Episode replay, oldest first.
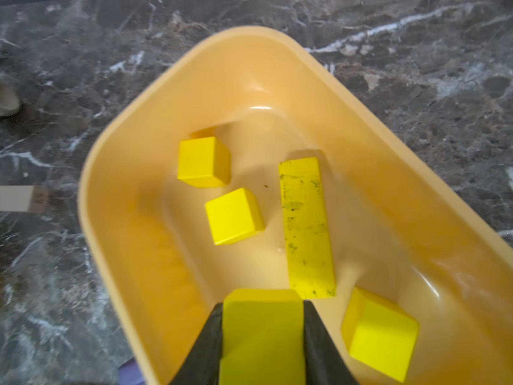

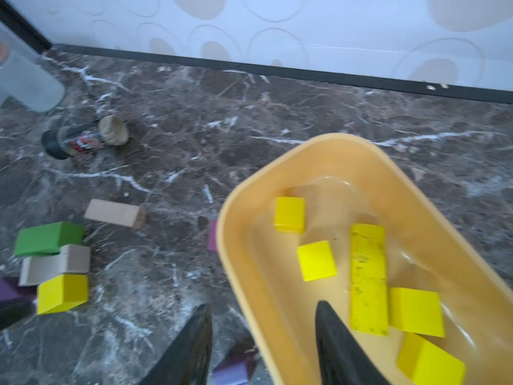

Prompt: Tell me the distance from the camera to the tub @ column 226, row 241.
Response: ~19.1 centimeters

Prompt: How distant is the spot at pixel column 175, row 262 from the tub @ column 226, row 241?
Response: ~10.2 centimeters

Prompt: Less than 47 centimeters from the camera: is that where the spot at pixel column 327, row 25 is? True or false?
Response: true

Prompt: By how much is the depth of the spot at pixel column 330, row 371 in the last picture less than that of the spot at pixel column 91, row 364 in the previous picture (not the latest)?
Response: 11.4 centimeters

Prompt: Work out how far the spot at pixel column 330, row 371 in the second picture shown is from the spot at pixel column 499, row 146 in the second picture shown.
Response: ~30.7 centimeters

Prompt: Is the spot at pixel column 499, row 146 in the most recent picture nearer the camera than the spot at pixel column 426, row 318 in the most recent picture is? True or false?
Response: false

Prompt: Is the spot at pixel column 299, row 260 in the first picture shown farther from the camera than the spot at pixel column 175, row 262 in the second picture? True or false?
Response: false

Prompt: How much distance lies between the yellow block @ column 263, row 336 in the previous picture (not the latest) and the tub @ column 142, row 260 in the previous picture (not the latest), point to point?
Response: ~10.3 centimeters

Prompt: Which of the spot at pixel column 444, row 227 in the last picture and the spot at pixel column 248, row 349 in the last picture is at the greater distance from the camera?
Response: the spot at pixel column 248, row 349 in the last picture

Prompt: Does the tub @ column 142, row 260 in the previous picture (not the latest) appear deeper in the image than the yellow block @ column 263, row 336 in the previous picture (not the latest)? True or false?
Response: true

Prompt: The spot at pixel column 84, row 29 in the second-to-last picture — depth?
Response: ~26.9 centimeters

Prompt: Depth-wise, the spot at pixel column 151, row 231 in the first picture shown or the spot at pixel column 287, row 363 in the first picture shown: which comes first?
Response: the spot at pixel column 287, row 363 in the first picture shown

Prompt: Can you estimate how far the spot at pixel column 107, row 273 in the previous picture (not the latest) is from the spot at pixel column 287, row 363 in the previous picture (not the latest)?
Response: ~10.6 centimeters

